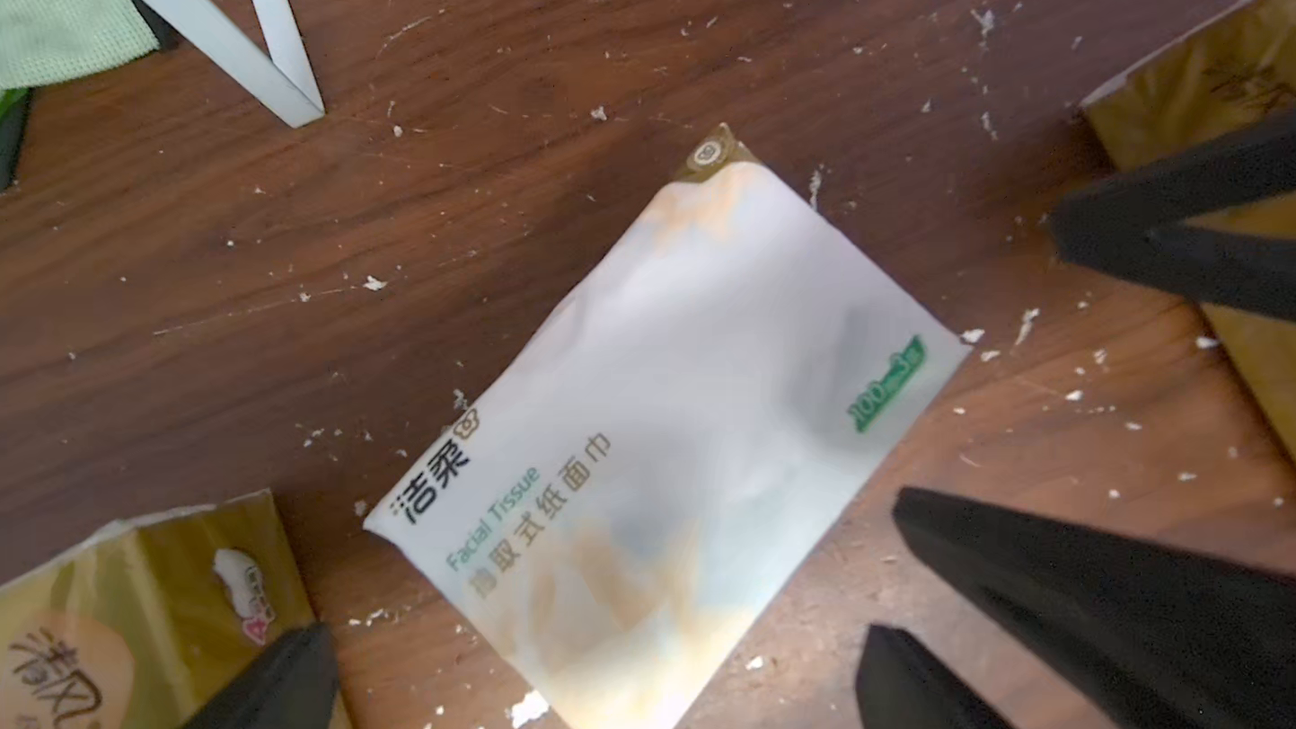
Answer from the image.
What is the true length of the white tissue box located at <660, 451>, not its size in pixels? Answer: Roughly 125 millimeters.
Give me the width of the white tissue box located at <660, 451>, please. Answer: Roughly 81 millimeters.
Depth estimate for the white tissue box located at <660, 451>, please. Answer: Roughly 143 millimeters.
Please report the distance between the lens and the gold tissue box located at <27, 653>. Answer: Roughly 120 millimeters.
